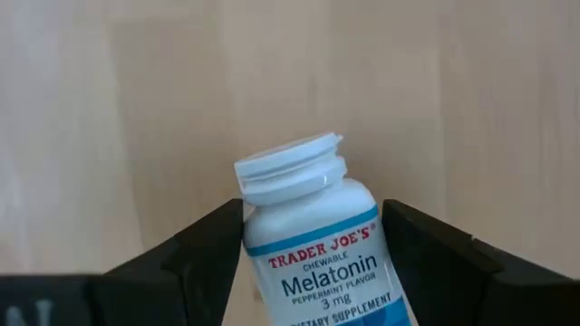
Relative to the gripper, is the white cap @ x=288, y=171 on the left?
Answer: yes
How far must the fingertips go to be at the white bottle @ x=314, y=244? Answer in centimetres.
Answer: ~2.2 cm
